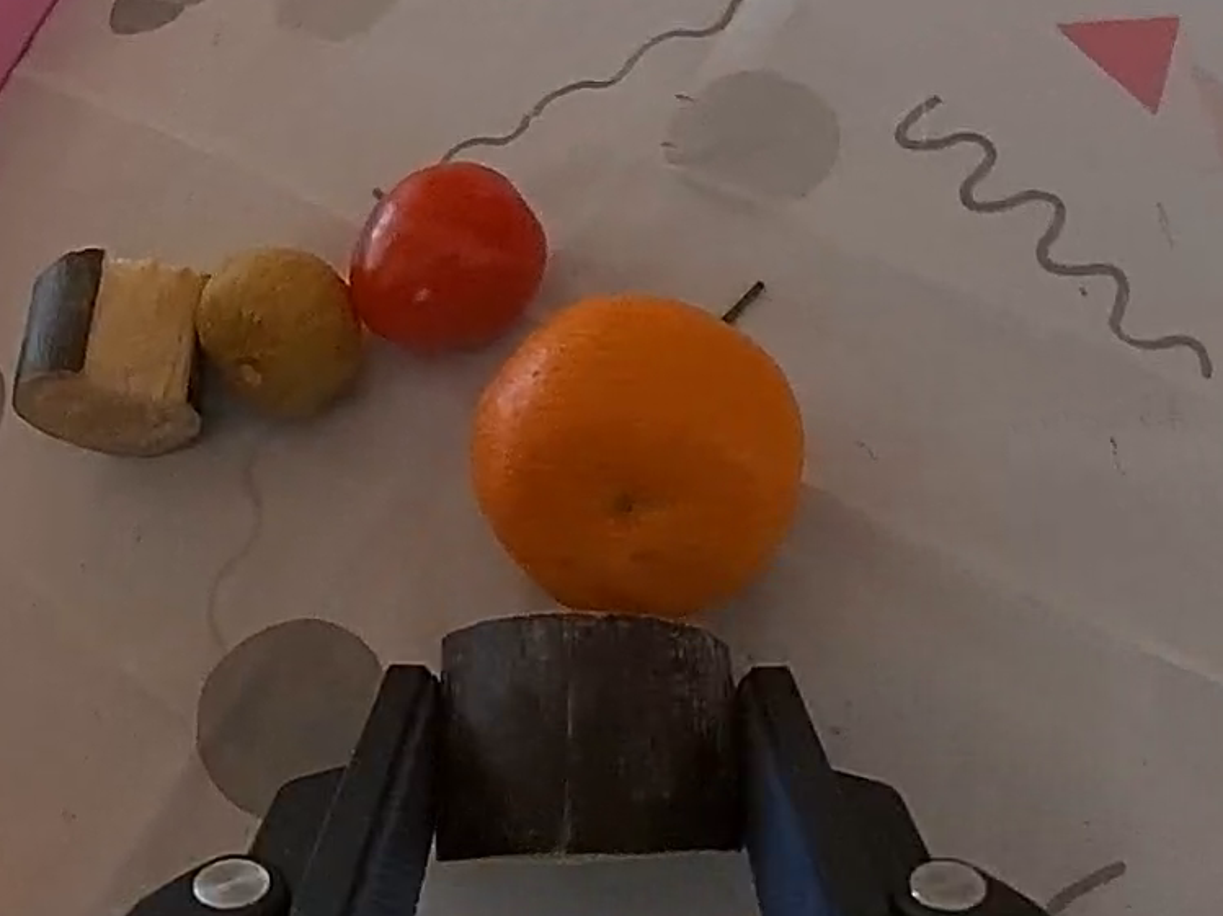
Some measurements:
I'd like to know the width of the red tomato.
2.8 centimetres
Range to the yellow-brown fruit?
14.5 centimetres
